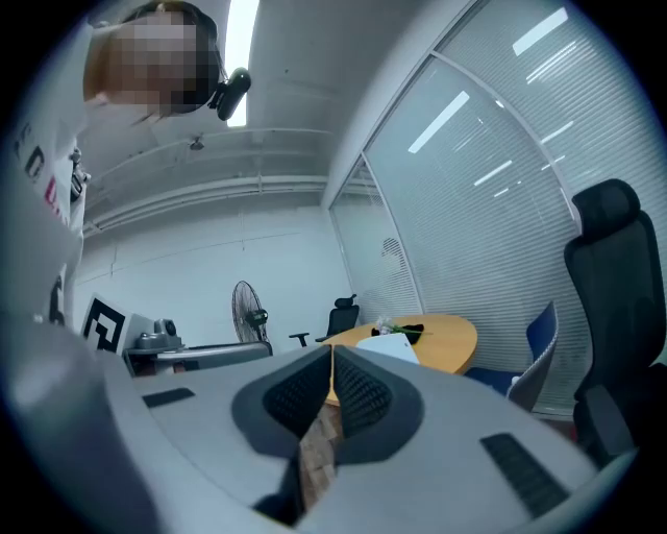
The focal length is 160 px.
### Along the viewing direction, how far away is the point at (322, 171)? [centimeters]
~235 cm.

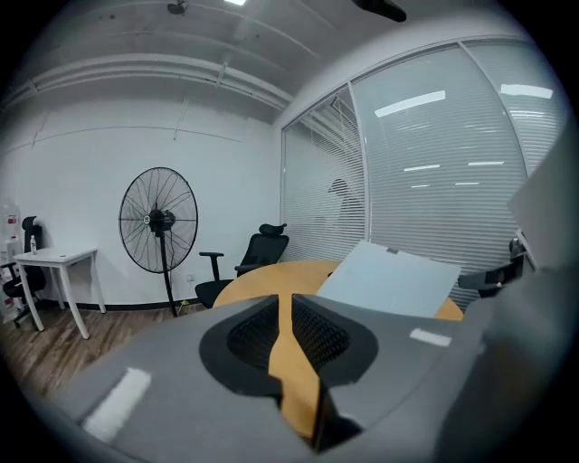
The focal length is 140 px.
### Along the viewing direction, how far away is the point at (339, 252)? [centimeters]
~111 cm.

